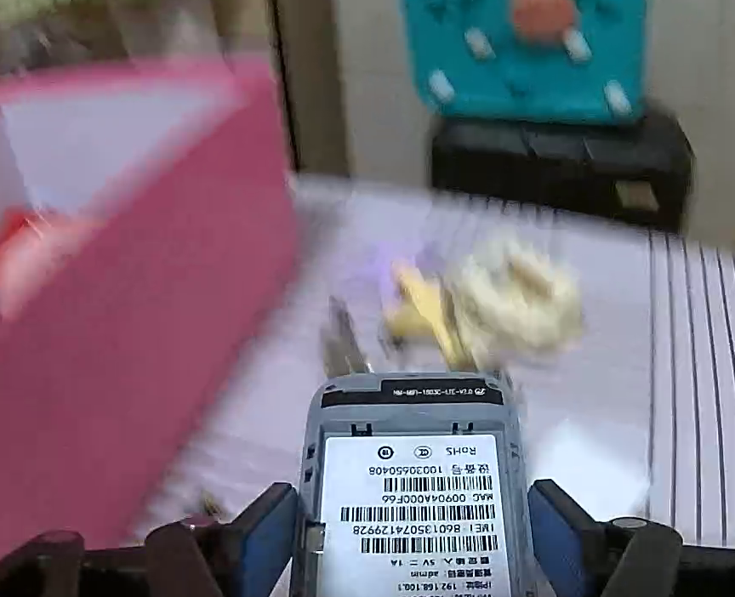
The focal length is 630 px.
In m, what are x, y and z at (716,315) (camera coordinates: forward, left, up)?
(0.295, -0.181, -0.006)

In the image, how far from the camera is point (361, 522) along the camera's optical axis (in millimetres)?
132

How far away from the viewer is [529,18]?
0.697 m

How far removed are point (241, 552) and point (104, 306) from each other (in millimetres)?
131

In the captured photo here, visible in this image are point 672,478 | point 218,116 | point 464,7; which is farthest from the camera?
point 464,7

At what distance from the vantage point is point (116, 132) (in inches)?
13.19

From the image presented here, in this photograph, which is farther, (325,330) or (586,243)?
(586,243)

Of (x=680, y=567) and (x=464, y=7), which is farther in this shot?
(x=464, y=7)

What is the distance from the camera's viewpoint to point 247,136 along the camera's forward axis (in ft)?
0.924

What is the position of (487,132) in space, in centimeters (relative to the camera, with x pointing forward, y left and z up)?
(80.8, -15.6, 22.1)

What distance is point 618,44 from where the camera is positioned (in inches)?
27.75

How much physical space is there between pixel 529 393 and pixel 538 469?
4.2cm

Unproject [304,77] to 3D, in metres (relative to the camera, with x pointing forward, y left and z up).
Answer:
(1.143, 0.121, 0.416)

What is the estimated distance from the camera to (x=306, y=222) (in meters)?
0.386

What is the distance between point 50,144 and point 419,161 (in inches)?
32.44

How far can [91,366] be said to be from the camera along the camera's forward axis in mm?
201

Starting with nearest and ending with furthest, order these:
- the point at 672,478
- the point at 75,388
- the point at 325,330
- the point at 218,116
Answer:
the point at 75,388, the point at 672,478, the point at 218,116, the point at 325,330

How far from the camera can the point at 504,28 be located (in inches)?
29.23

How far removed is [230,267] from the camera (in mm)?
285

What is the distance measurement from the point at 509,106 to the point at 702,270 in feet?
1.781

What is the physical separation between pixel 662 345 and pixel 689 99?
29.93 inches

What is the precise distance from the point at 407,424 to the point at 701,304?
0.227 m

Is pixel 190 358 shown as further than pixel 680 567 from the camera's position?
Yes
